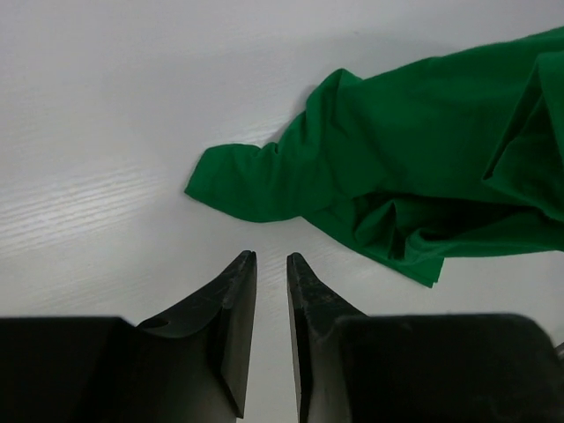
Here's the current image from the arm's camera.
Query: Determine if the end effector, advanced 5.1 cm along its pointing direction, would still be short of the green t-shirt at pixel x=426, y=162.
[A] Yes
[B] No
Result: [A]
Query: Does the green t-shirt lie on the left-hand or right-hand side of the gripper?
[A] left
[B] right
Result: [B]
